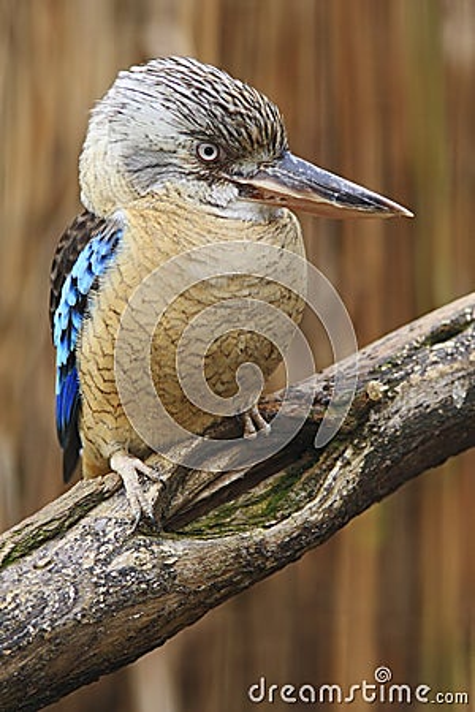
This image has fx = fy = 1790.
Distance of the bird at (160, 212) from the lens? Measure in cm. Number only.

77.0

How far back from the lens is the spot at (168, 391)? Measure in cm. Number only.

77.3

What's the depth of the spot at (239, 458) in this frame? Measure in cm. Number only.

77.1

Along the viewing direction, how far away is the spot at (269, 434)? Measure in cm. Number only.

78.4

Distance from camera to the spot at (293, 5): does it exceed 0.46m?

yes

